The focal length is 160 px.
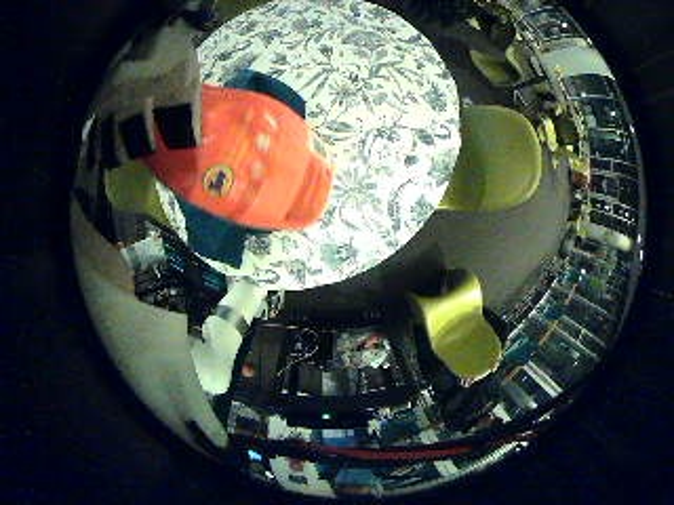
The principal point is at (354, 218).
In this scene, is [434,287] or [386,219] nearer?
[386,219]

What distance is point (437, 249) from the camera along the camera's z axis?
1.361 m

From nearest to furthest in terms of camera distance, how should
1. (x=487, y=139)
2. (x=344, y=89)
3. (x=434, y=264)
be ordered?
(x=344, y=89) → (x=487, y=139) → (x=434, y=264)

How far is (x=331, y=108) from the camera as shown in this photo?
31.4 centimetres

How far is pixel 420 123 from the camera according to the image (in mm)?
348

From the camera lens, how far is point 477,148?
0.589 metres

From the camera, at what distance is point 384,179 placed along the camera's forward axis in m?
0.356

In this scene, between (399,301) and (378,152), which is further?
(399,301)

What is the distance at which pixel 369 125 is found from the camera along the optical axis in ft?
1.090

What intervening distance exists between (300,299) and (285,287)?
1.123 m

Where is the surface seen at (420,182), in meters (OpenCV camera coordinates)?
(0.151, -0.070, 0.371)

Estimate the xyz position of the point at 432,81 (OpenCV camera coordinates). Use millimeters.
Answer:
(207, -361, 333)

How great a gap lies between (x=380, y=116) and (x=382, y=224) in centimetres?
25.2

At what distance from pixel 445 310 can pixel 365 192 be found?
113.2 cm

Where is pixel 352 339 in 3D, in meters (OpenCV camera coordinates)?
(-0.048, 1.059, 1.064)

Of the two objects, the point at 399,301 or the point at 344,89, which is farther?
the point at 399,301

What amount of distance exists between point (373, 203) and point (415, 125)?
22.0cm

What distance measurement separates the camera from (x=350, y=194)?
1.148 feet

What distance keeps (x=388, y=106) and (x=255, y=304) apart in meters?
0.639

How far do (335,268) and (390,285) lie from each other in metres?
1.170

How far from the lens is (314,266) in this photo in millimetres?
361

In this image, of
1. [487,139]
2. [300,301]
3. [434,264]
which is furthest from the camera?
[434,264]

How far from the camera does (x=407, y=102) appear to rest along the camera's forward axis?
1.100 ft
